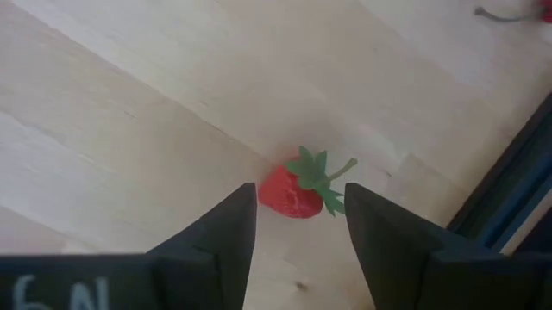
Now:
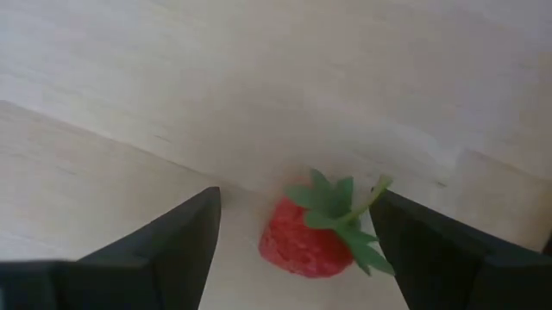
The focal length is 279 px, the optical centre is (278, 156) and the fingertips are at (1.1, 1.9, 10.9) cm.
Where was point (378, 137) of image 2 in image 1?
[352, 131]
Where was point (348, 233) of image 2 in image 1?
[323, 190]
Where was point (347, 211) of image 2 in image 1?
[323, 176]
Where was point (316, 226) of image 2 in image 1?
[304, 188]
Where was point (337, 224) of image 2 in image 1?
[317, 185]
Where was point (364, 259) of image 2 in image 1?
[331, 206]
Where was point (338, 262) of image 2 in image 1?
[315, 205]
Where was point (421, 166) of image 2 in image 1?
[377, 158]
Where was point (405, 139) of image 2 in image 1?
[370, 137]
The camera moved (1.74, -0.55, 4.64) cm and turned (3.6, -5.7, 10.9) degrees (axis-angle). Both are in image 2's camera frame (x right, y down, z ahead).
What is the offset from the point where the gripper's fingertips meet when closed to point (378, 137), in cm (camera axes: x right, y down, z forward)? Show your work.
Match in image 1: (352, 131)
Lens distortion: small
Without the rotation = (352, 131) rotated by (-3.6, 5.7, -10.9) degrees = (377, 131)
Shift in y = 131 - 137 = -6 px, too small to triangulate
Depth ~ 12.2 cm
Right of the camera = (x - centre x) * depth / focal length = (378 - 278) * 12.2 / 279 = 4.4 cm
Down from the camera = (y - centre y) * depth / focal length = (137 - 156) * 12.2 / 279 = -0.8 cm
Offset = (right, down, depth) - fingertips = (4.4, -0.8, 12.2) - (1.1, 1.9, 10.9) = (3.3, -2.7, 1.3) cm
Would closing now pinch that exact spot? no
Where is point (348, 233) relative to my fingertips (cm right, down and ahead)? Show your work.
Match in image 1: (323, 190)
Lens distortion: small
Without the rotation = (323, 190) rotated by (-3.6, 5.7, -10.9) degrees = (360, 197)
Shift in y = 197 - 233 = -36 px
Pixels from centre = 197 - 156 = 41 px
Depth = (focal length * move down - pixels from centre * move ahead) / shift = (279 * (-0.55) - 41 * 4.64) / (-36) = (-153.45 - 190.24) / (-36) = -343.69 / (-36) = 9.5 cm
Right of the camera = (x - centre x) * depth / focal length = (348 - 278) * 9.5 / 279 = 2.4 cm
Down from the camera = (y - centre y) * depth / focal length = (233 - 156) * 9.5 / 279 = 2.6 cm
Offset = (right, down, depth) - fingertips = (2.4, 2.6, 9.5) - (1.1, 1.9, 10.9) = (1.3, 0.7, -1.4) cm
Would closing now pinch that exact spot? yes
